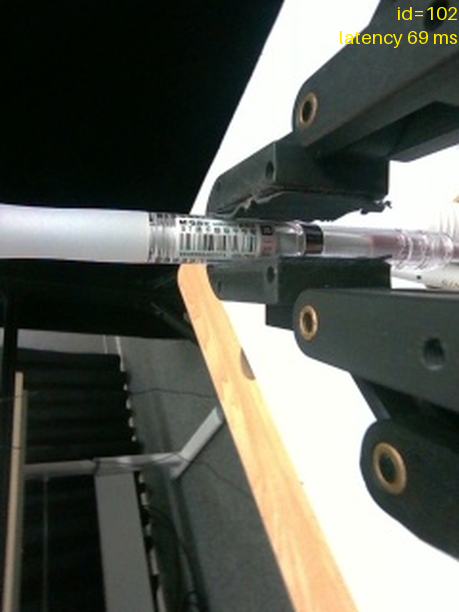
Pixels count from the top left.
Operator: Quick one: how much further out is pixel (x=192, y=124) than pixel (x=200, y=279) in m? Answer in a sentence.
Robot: Seen from the camera, pixel (x=192, y=124) lies further off than pixel (x=200, y=279) by about 0.53 meters.
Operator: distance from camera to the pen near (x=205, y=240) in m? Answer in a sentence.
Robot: The pen near (x=205, y=240) appears at a camera distance of 0.09 meters.
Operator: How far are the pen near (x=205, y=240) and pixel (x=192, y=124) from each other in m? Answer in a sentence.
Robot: The estimated distance from pixel (x=192, y=124) to the pen near (x=205, y=240) is 1.15 meters.
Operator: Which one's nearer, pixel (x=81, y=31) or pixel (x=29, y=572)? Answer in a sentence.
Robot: Looking at pixel (x=81, y=31) and pixel (x=29, y=572), the camera sits closer to pixel (x=81, y=31).
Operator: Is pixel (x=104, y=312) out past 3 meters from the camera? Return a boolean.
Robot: False
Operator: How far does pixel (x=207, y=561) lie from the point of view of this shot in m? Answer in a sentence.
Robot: From where the picture was taken, pixel (x=207, y=561) is about 1.63 meters away.
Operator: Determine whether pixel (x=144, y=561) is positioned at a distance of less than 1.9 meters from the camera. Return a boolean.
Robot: True
